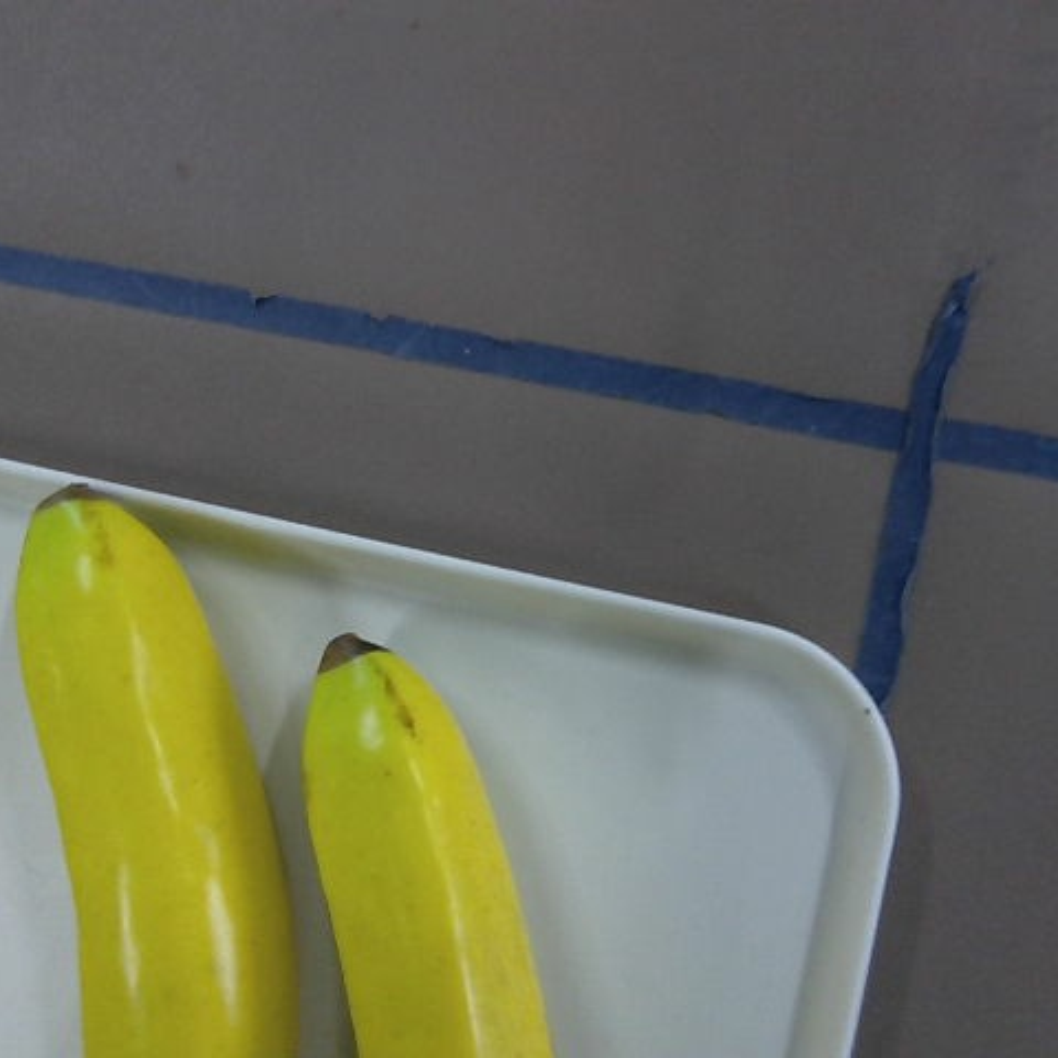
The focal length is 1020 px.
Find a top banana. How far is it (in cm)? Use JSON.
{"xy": [153, 770], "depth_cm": 21.0}
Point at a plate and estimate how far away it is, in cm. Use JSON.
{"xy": [691, 776], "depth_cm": 22.7}
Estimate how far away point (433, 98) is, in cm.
26.3
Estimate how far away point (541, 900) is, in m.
0.228
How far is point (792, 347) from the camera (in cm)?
24.2
